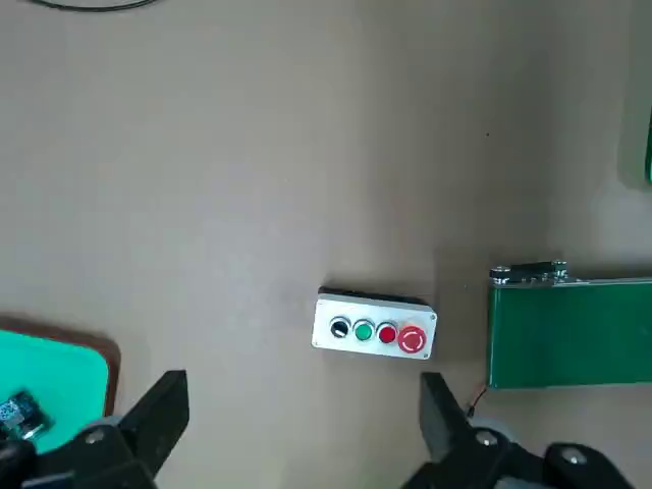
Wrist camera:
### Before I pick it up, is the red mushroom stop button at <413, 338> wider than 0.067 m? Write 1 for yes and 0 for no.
0

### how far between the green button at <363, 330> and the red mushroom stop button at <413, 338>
0.069 m

